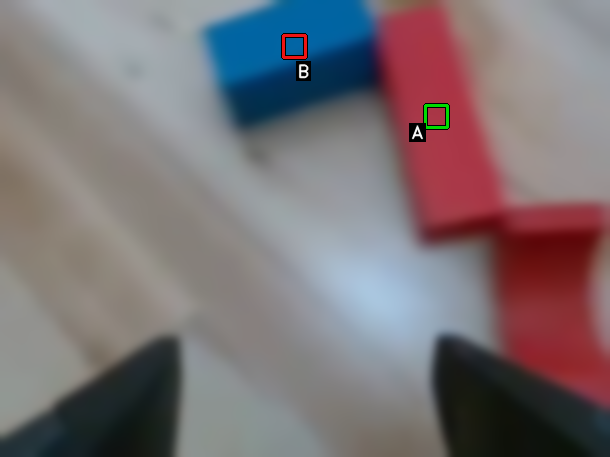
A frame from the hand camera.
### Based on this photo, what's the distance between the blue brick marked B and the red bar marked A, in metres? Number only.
0.057

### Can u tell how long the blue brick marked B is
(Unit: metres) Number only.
0.059

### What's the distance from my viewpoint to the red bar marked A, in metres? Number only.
0.202

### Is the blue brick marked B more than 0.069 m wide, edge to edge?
no

